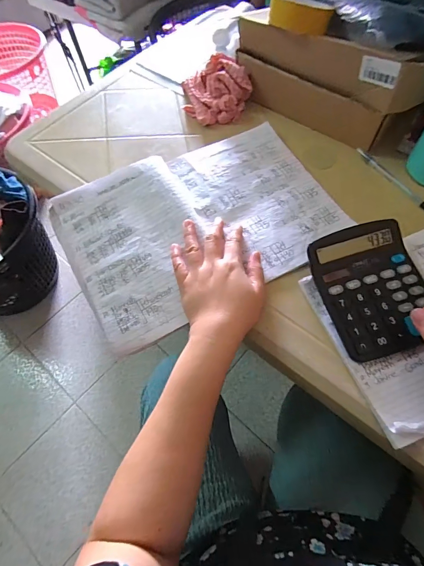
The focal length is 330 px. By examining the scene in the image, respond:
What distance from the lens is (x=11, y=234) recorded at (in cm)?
90.5

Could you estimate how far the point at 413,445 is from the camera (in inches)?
12.57

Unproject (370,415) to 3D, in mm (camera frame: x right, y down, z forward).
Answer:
(165, 137, 339)

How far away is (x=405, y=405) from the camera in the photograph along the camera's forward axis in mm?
325

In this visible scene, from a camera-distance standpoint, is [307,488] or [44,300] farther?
[44,300]

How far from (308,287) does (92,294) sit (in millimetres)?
273

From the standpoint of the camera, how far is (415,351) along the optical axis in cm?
35.7

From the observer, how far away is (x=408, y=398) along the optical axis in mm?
330

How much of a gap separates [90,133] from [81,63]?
1126mm

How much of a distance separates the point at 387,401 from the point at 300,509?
21.7cm

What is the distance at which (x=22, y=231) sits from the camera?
36.51 inches

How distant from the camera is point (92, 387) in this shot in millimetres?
1025

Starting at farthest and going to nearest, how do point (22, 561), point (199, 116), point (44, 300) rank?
point (44, 300)
point (22, 561)
point (199, 116)

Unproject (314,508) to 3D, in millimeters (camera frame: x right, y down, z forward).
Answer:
(134, 295, 429)

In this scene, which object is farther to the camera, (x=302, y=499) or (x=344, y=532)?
(x=302, y=499)

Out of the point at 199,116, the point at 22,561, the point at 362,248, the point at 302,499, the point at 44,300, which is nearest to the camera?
the point at 362,248

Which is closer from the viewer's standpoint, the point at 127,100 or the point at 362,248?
the point at 362,248

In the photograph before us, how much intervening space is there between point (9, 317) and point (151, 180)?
3.175 feet

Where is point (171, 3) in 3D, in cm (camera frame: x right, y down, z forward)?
(-12.7, -86.3, 101.2)

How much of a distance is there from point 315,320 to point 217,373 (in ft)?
0.43

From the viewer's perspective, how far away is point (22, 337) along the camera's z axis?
112.5cm

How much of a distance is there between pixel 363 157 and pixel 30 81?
1462 millimetres

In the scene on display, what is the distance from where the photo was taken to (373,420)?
0.34m
